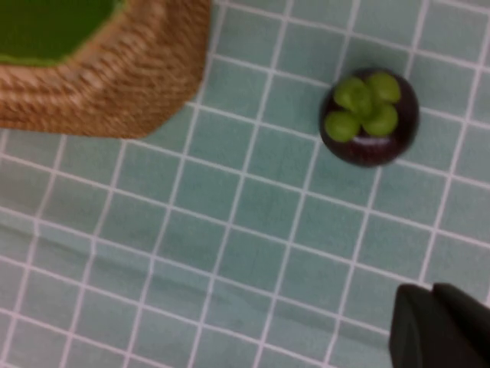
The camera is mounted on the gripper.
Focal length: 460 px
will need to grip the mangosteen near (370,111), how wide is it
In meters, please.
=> It measures about 0.062 meters.
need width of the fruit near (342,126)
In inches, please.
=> That'd be about 0.9 inches.
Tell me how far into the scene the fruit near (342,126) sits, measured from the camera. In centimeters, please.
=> Around 29.2 centimeters.
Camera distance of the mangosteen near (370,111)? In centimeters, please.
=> That's 29.1 centimeters.
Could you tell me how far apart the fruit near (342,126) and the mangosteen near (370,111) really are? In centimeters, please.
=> Somewhere around 1.9 centimeters.
